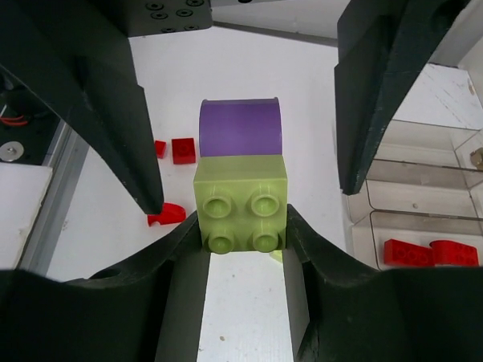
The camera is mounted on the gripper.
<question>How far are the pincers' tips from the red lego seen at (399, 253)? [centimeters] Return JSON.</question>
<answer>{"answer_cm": 35.0}</answer>
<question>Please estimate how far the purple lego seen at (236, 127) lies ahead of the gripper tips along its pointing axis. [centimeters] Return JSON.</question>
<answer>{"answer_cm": 1.3}</answer>
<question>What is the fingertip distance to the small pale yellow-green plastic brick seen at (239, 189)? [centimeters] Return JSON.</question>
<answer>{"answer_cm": 4.2}</answer>
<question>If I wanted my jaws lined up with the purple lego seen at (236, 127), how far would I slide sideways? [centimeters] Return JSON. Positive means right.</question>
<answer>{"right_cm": -0.4}</answer>
